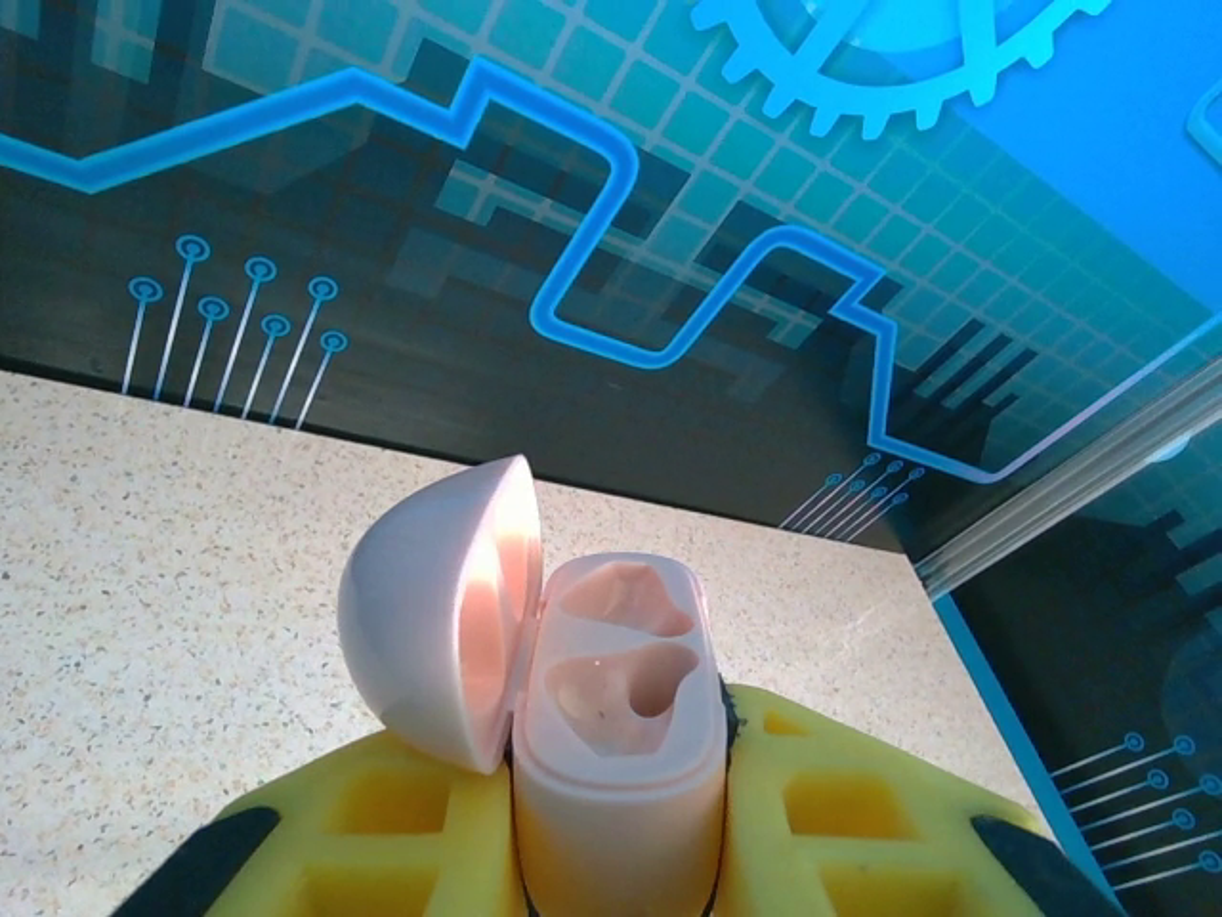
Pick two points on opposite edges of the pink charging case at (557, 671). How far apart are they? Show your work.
Actual span ≈ 4.6 cm
Endpoints: (411, 495), (717, 864)
Span in the image = √((717 - 411)² + (864 - 495)²) = 479 px
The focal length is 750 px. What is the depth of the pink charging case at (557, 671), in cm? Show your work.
Distance from the camera = focal length × actual span / span in the image = 750 × 4.6 / 479 = 7.2 cm
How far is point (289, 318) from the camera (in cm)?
47.6
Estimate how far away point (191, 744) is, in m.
0.38
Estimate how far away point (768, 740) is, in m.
0.07
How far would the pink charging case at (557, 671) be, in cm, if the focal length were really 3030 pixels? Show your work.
Distance from the camera = focal length × actual span / span in the image = 3030 × 4.6 / 479 = 29.1 cm
